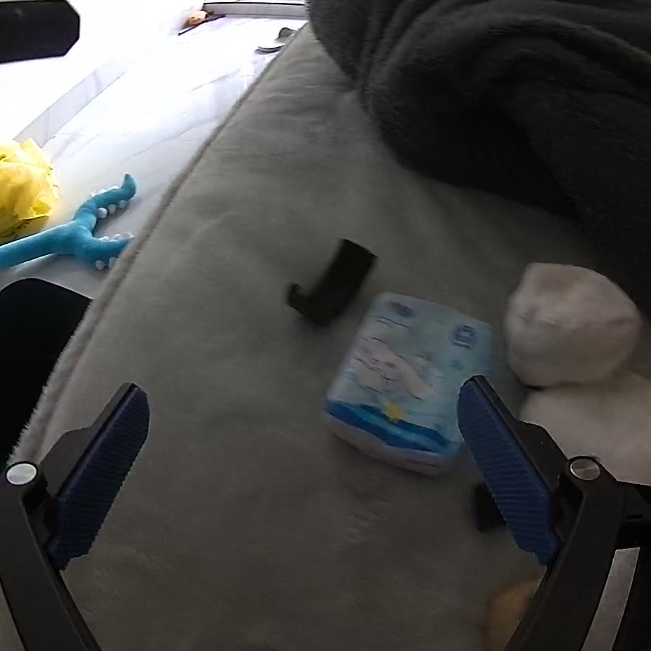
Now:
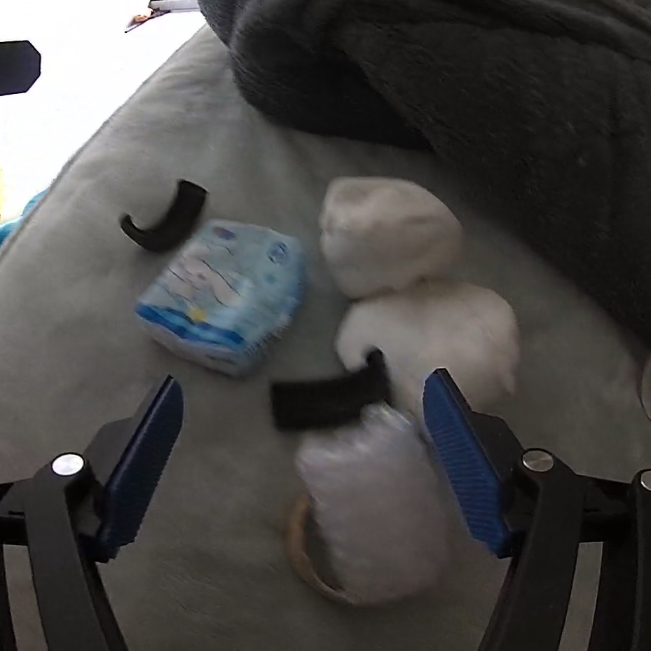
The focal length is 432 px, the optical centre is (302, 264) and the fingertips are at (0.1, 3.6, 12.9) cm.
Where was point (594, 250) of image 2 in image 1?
out of view
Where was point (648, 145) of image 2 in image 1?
out of view
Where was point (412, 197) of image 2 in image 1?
[611, 296]
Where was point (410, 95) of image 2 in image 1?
[579, 169]
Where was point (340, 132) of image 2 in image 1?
[477, 185]
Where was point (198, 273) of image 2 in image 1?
[386, 360]
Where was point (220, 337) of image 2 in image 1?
[423, 438]
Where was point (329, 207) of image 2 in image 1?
[528, 296]
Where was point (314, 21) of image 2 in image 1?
[485, 71]
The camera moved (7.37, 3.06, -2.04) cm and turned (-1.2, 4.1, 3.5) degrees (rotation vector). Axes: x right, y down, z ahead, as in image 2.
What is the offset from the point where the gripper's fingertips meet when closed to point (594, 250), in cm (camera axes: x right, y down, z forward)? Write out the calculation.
Match in image 1: out of view, so can't triangulate
Depth ≈ 20.4 cm
Right of the camera ≈ 16.6 cm
Down from the camera ≈ -0.8 cm
Offset = (right, down, depth) − fingertips = (16.6, -0.8, 20.4) − (0.1, 3.6, 12.9) = (16.5, -4.4, 7.5) cm
Would closing now pinch that exact spot? no
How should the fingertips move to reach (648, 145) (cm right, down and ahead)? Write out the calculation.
Match in image 1: out of view, so can't triangulate
Depth ≈ 18.0 cm
Right of the camera ≈ 19.7 cm
Down from the camera ≈ -6.8 cm
Offset = (right, down, depth) − fingertips = (19.7, -6.8, 18.0) − (0.1, 3.6, 12.9) = (19.6, -10.4, 5.1) cm
Would closing now pinch that exact spot? no
